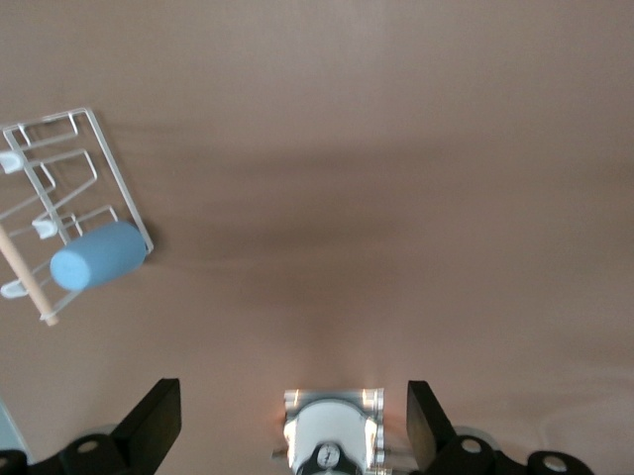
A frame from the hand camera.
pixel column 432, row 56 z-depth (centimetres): 50.2
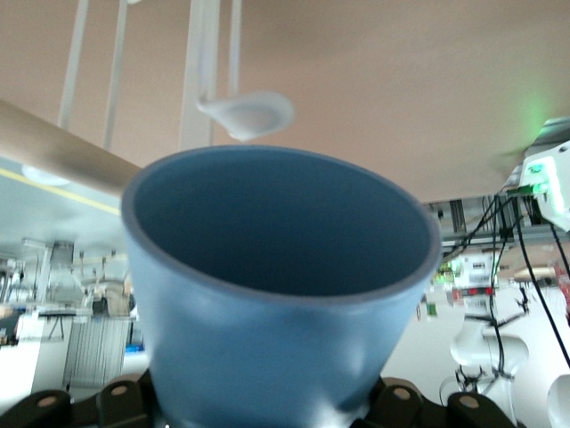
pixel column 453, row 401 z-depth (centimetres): 10.2
